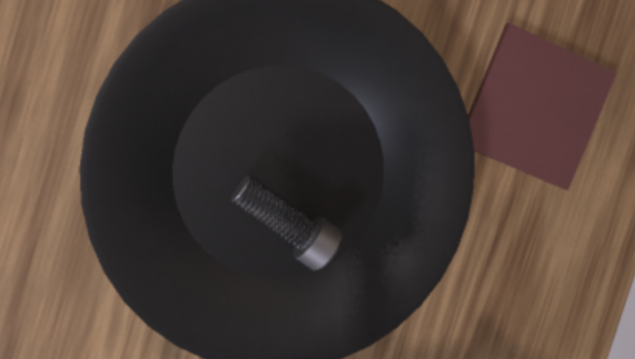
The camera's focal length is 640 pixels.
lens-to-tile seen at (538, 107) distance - 27.3 centimeters
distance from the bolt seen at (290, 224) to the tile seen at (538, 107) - 11.6 centimeters
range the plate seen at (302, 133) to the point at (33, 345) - 13.2 centimeters
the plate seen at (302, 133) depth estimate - 24.9 centimeters
